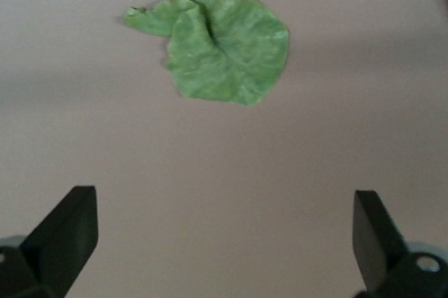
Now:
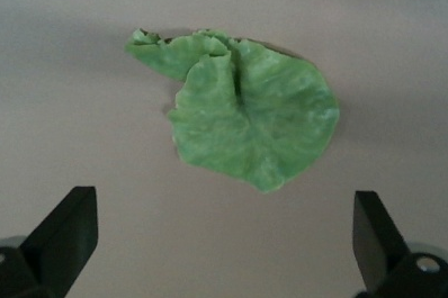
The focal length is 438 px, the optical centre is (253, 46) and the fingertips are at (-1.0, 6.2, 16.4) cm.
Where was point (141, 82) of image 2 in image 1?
[140, 45]
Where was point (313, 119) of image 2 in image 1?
[270, 41]
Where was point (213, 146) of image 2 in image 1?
[203, 79]
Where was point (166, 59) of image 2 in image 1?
[153, 22]
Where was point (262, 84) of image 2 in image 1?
[226, 24]
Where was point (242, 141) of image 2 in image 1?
[223, 70]
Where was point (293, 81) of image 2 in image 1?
[249, 17]
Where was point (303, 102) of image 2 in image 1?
[260, 31]
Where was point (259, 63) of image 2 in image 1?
[220, 8]
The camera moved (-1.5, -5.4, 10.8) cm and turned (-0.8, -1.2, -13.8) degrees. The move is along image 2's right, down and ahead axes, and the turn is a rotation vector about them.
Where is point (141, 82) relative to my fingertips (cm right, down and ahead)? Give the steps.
In image 1: (140, 45)
Lens distortion: small
Without the rotation = (140, 45) rotated by (0.8, 1.2, 13.8) degrees = (154, 13)
Disparity in y = 13 - 82 = -69 px
Pixels from centre = 13 - 46 = -33 px
Depth = (focal length × move down - pixels from centre × move ahead) / disparity = (438 × (-5.4) - (-33) × 10.8) / (-69) = (-2365.2 - (-356.4)) / (-69) = -2008.8 / (-69) = 29.1 cm
Right of the camera = (x - centre x) × depth / focal length = (141 - 253) × 29.1 / 438 = -7.4 cm
Down from the camera = (y - centre y) × depth / focal length = (82 - 46) × 29.1 / 438 = 2.4 cm
From the fingertips = (right, down, depth) - fingertips = (-7.4, 2.4, 29.1) - (-1.0, 6.2, 16.4) = (-6.4, -3.8, 12.7) cm
Is that point where the fingertips would close? no
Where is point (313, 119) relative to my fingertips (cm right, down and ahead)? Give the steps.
In image 1: (270, 41)
Lens distortion: small
Without the rotation = (270, 41) rotated by (0.8, 1.2, 13.8) degrees = (281, 40)
Disparity in y = 40 - 119 = -79 px
Pixels from centre = 40 - 46 = -6 px
Depth = (focal length × move down - pixels from centre × move ahead) / disparity = (438 × (-5.4) - (-6) × 10.8) / (-79) = (-2365.2 - (-64.8)) / (-79) = -2300.4 / (-79) = 29.1 cm
Right of the camera = (x - centre x) × depth / focal length = (313 - 253) × 29.1 / 438 = 4.0 cm
Down from the camera = (y - centre y) × depth / focal length = (119 - 46) × 29.1 / 438 = 4.9 cm
From the fingertips = (right, down, depth) - fingertips = (4.0, 4.9, 29.1) - (-1.0, 6.2, 16.4) = (5.0, -1.3, 12.7) cm
Is that point where the fingertips would close? no
